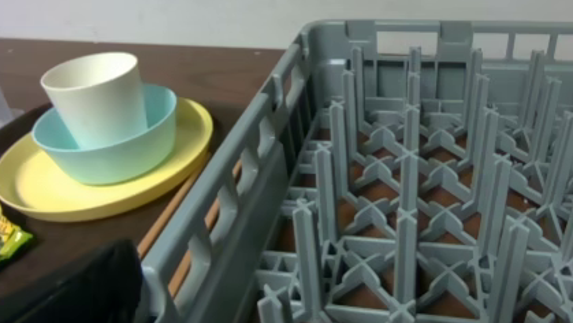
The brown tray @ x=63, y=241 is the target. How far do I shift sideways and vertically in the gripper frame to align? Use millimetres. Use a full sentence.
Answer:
To center the brown tray @ x=63, y=241 on the tool axis, the gripper moves 218 millimetres to the left and 156 millimetres down.
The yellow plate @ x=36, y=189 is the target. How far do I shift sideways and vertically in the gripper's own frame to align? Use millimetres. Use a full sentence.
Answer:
In the end effector's frame, pointing the fingers straight at the yellow plate @ x=36, y=189 calls for a shift of 270 millimetres to the left and 146 millimetres down.
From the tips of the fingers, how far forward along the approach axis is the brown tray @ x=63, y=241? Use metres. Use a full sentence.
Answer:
Depth-wise, along the approach, the brown tray @ x=63, y=241 lies in front of the fingers by 0.188 metres.
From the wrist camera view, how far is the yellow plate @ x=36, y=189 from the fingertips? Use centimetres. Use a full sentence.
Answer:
The yellow plate @ x=36, y=189 lies roughly 39.0 centimetres from the fingertips.
